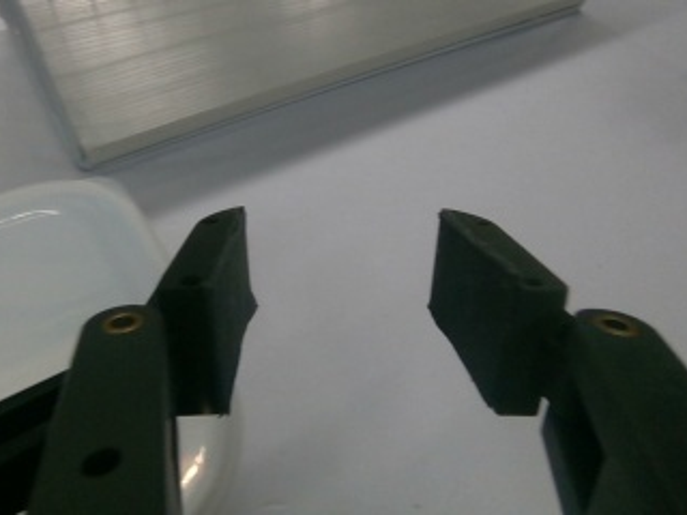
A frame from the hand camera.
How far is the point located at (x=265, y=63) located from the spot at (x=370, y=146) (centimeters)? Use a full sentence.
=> The vector from the point located at (x=265, y=63) to the spot at (x=370, y=146) has a length of 8.2 cm.
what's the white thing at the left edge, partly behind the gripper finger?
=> a white dish or shallow tray
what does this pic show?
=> An open black gripper over a white surface, with a white dish or tray on the left and a ridged translucent panel or box at the top.
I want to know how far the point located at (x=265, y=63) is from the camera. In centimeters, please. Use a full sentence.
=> The range from the camera to the point located at (x=265, y=63) is 27.1 cm.
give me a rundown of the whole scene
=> Two black gripper fingers reach in from the lower left and lower right, open with nothing between them. Below is a plain white surface with a white, round-cornered dish or tray at the left, partly behind the left finger. A flat, pale translucent panel or box with fine ridges sits along the top.
